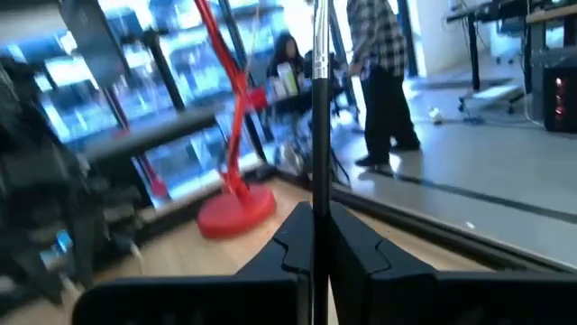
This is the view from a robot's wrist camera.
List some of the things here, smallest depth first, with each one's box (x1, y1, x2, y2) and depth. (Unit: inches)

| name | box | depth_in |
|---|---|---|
| red desk lamp | [195, 0, 276, 238] | 20.4 |
| black computer tower | [543, 67, 577, 134] | 84.8 |

